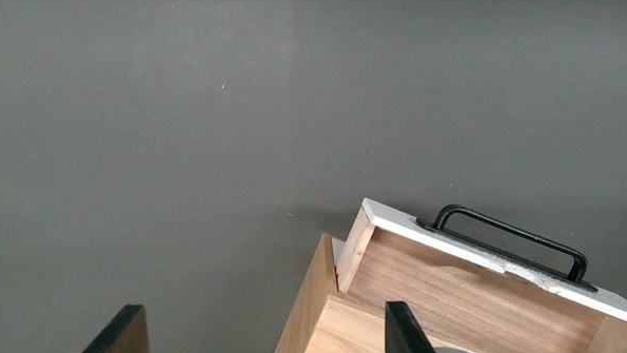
The along-axis distance from the fingertips to the black bar handle works out to 27.0 centimetres.
Measured sideways from the fingers, the position of the black bar handle is 32.0 centimetres to the right.
